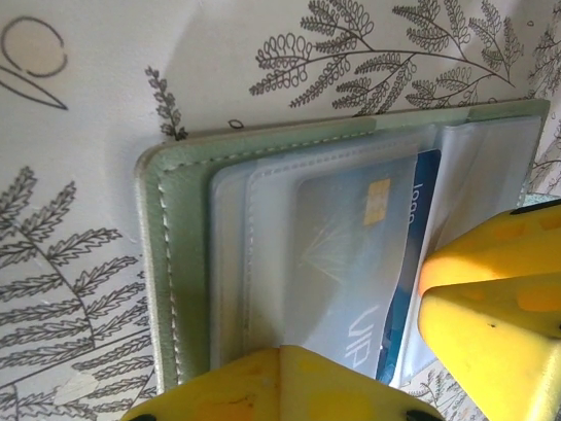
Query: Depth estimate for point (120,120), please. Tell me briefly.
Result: The camera sees point (120,120) at a depth of 2.4 inches.
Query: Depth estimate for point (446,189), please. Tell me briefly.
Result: The camera sees point (446,189) at a depth of 4.8 inches.
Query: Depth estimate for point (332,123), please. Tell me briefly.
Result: The camera sees point (332,123) at a depth of 3.5 inches.
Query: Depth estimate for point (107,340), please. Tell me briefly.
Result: The camera sees point (107,340) at a depth of 2.9 inches.
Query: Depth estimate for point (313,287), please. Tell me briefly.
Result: The camera sees point (313,287) at a depth of 3.7 inches.
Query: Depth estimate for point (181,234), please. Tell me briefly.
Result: The camera sees point (181,234) at a depth of 2.8 inches.
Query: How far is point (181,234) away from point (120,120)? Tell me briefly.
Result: Going straight from point (181,234) to point (120,120) covers 0.9 inches.
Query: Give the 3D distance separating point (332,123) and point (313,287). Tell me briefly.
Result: Between point (332,123) and point (313,287), the distance is 1.5 inches.
